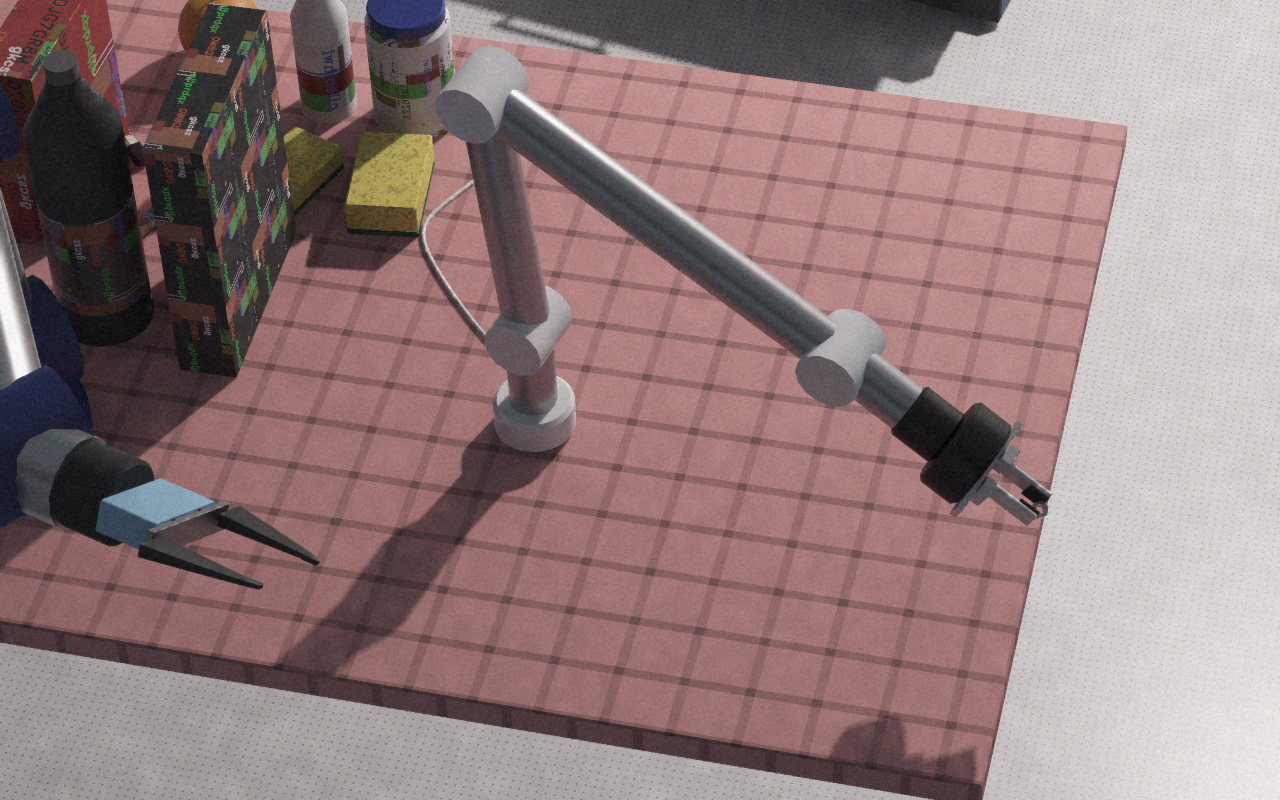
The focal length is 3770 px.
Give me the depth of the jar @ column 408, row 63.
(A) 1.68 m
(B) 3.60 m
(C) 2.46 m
(B)

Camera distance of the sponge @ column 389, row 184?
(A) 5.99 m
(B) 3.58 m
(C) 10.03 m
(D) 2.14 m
(B)

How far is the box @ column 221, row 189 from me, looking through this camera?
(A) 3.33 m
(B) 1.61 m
(A)

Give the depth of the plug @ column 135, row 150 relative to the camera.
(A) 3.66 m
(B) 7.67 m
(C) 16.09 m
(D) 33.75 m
(A)

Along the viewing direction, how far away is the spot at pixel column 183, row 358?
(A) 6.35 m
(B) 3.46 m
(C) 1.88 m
(B)

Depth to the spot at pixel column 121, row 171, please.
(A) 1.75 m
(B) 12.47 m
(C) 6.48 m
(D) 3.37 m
(D)

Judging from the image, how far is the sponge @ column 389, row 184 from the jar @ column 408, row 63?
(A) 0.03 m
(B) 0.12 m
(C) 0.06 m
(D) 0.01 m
(B)

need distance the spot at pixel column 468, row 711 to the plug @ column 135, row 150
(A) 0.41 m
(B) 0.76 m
(B)

